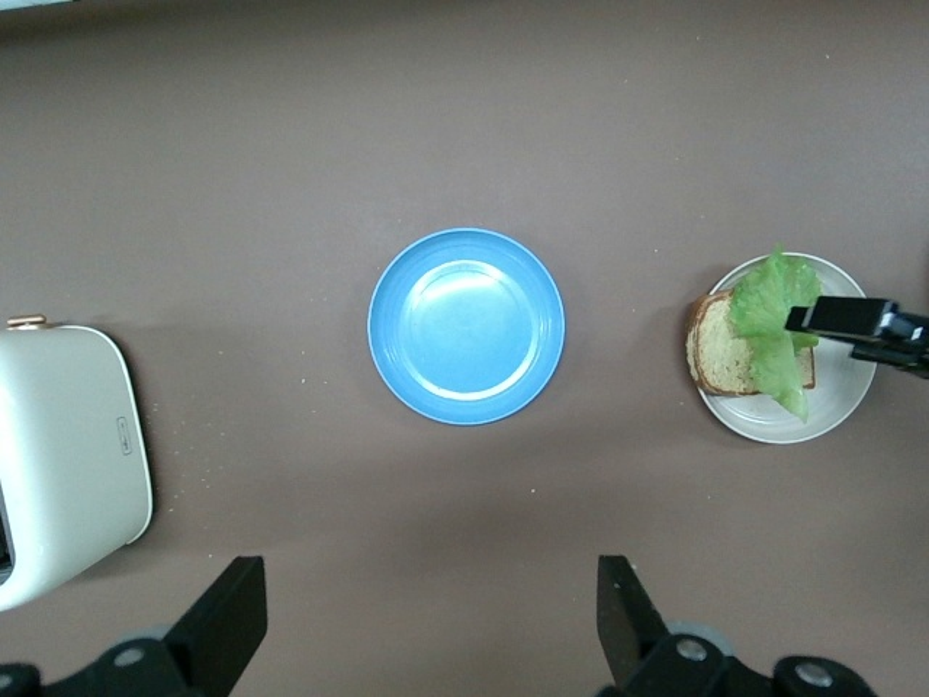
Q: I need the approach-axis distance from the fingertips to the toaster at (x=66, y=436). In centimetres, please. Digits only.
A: 30.3
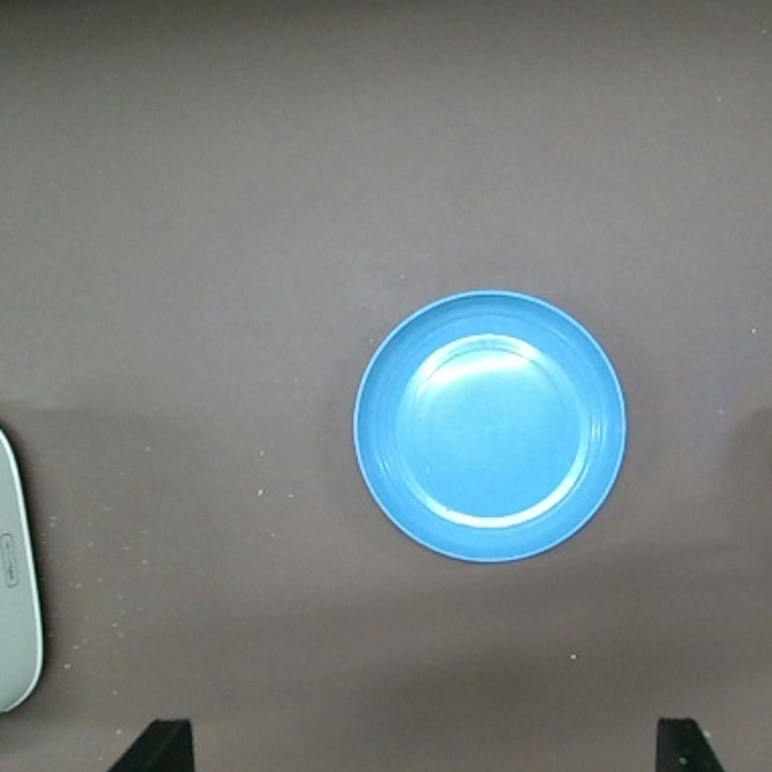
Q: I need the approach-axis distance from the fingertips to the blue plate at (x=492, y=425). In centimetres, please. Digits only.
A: 43.2
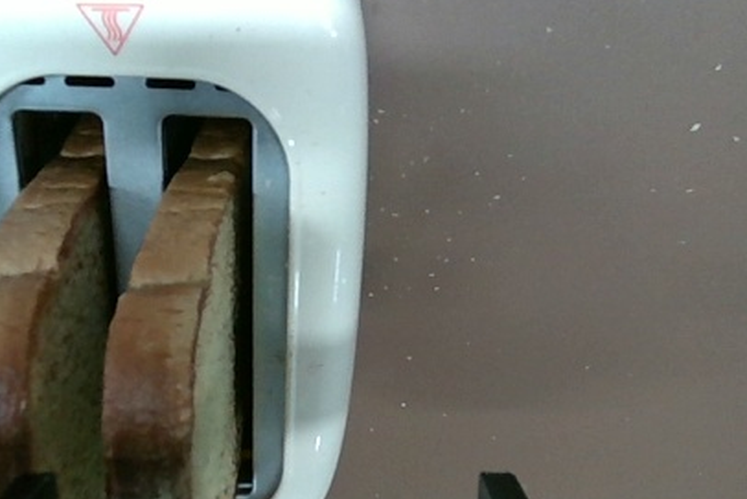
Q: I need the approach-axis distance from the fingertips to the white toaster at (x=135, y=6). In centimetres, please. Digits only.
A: 2.6
